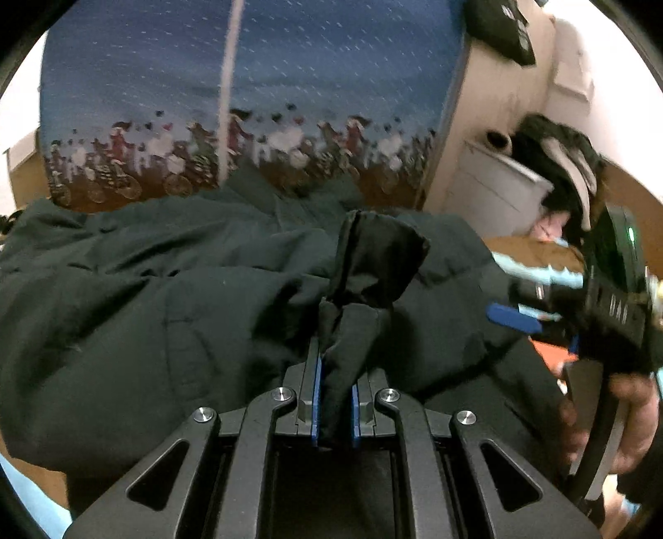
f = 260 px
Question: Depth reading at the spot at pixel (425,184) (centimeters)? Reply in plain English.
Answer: The distance from the camera to the spot at pixel (425,184) comes out to 100.6 cm.

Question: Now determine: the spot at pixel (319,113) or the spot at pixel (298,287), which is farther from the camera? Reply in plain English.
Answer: Of the spot at pixel (319,113) and the spot at pixel (298,287), the one with the larger depth is the spot at pixel (319,113).

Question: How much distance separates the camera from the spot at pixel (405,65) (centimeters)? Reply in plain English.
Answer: Looking through the camera, the spot at pixel (405,65) is about 57.5 cm away.

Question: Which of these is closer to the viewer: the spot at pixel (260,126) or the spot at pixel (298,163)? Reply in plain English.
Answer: Of the two, the spot at pixel (260,126) and the spot at pixel (298,163), the one nearest the camera is the spot at pixel (260,126).

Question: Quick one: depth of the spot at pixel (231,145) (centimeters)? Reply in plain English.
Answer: From the lens, the spot at pixel (231,145) is about 60.4 cm away.

